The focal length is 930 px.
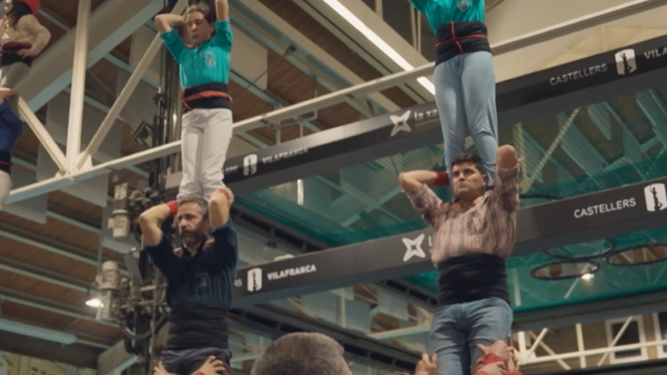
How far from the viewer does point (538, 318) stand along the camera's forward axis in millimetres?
10889

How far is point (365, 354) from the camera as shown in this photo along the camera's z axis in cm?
1347

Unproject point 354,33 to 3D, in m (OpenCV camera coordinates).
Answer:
(0.25, -1.83, 11.03)

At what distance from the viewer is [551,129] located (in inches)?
352

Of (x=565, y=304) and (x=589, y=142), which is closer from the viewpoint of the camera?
(x=589, y=142)

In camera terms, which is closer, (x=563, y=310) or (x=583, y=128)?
(x=583, y=128)

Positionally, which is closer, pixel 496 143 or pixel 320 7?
pixel 496 143

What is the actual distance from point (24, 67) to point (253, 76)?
4538 millimetres

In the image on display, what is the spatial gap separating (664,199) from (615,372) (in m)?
5.33

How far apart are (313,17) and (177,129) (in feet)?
9.11

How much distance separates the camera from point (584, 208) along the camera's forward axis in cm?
706

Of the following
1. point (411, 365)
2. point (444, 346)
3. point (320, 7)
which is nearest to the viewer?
point (444, 346)

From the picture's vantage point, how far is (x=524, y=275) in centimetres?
1027

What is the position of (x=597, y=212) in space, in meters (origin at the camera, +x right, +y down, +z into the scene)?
(2.00, 0.19, 7.00)

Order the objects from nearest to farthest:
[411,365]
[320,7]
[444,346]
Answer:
[444,346]
[320,7]
[411,365]

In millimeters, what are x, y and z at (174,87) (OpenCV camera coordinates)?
(-1559, -982, 9190)

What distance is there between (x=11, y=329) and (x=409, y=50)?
303 inches

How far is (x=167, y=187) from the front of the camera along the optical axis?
8.66 meters

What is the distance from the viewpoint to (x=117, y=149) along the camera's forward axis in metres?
11.6

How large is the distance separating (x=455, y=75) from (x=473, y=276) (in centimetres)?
122

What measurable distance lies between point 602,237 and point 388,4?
6.19 m

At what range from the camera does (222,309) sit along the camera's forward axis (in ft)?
17.0

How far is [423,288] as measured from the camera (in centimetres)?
1164
